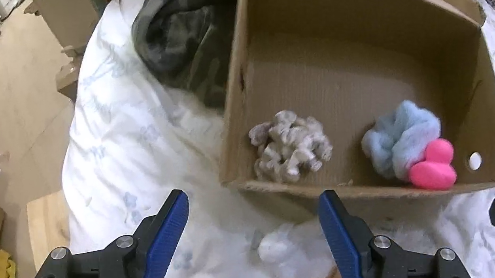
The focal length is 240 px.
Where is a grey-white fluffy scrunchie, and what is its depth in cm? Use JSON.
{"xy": [289, 151], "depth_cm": 21.1}
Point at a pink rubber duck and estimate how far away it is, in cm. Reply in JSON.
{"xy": [433, 166], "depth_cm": 15.5}
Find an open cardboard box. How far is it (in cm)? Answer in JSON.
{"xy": [232, 113], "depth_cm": 15.3}
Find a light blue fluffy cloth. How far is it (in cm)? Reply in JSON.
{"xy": [399, 141], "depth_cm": 19.2}
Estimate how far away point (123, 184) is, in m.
0.215
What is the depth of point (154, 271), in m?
0.067
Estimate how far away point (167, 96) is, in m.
0.264
